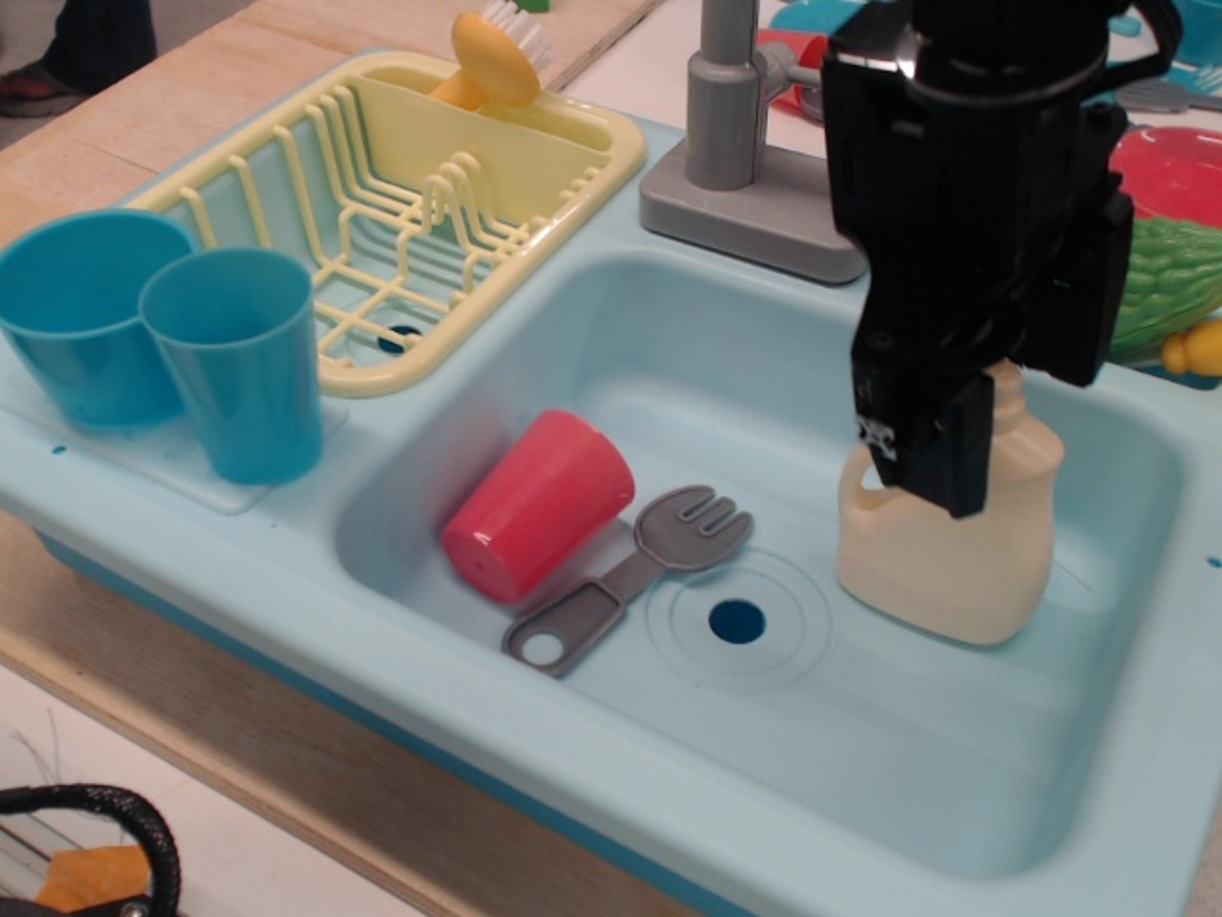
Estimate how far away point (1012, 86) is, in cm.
21.6
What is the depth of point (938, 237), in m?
0.253
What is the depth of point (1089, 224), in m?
0.280
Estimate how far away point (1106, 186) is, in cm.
28.1
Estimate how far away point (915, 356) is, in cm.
23.9
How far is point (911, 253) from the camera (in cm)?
26.0
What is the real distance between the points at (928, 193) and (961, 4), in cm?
4.2
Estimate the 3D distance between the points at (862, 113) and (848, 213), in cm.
2.8
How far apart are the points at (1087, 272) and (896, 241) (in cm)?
5.6
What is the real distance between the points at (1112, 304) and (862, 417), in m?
0.085
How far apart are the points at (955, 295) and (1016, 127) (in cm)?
3.8
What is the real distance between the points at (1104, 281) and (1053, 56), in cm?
8.4
